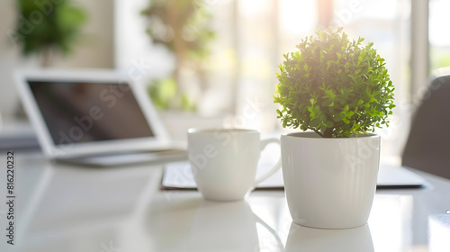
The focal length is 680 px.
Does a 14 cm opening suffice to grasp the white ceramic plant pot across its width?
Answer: Yes.
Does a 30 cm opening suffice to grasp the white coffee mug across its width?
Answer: Yes.
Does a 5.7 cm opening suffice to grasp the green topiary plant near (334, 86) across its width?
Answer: No.
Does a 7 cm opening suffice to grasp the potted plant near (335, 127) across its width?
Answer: No.
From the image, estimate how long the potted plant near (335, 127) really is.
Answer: ~22.0 cm.
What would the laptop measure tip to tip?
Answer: ~34.5 cm.
